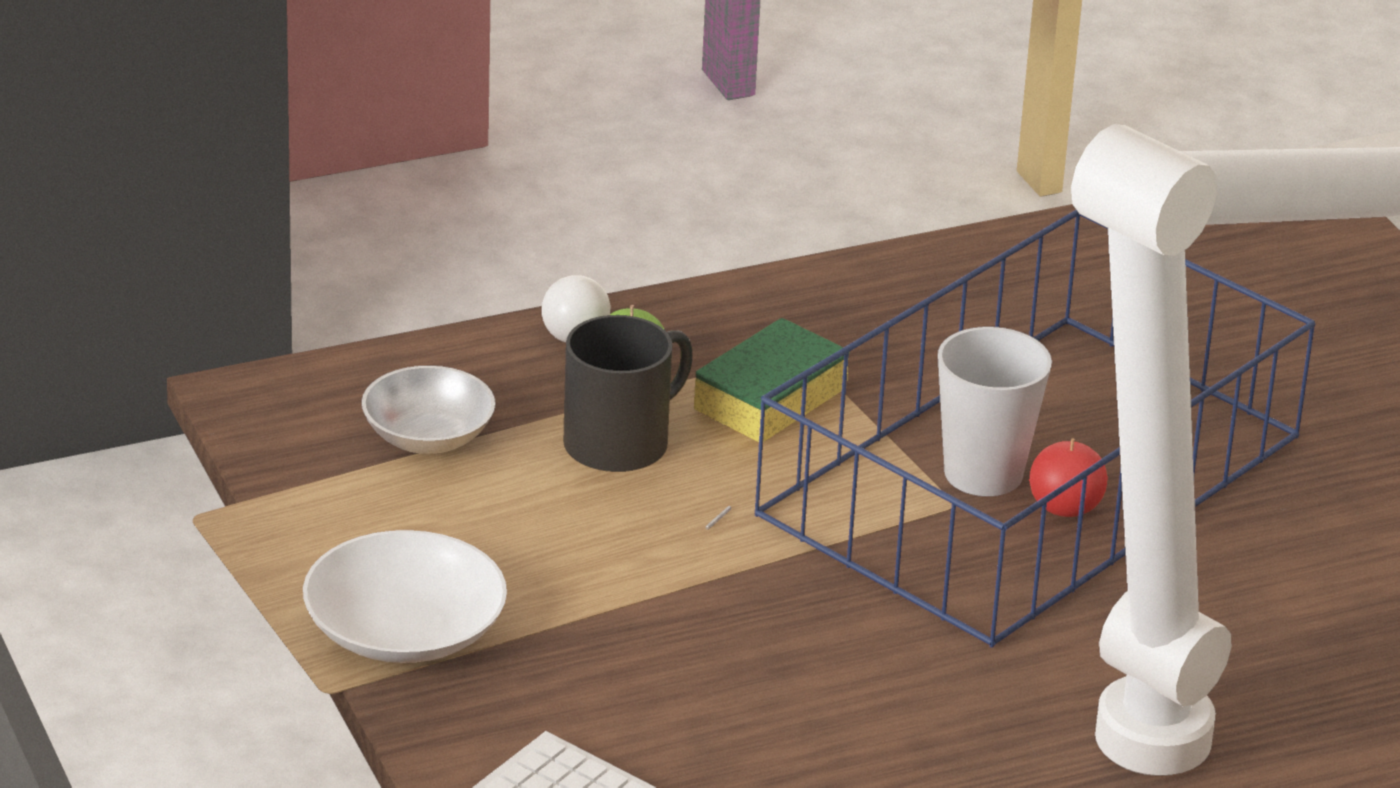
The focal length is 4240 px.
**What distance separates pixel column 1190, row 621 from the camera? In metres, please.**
3.0 metres

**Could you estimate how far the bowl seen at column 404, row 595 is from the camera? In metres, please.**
3.2 metres

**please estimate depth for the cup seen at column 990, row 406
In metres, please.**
3.3 metres

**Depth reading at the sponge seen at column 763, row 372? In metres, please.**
3.4 metres

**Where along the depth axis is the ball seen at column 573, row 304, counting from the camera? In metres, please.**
3.5 metres

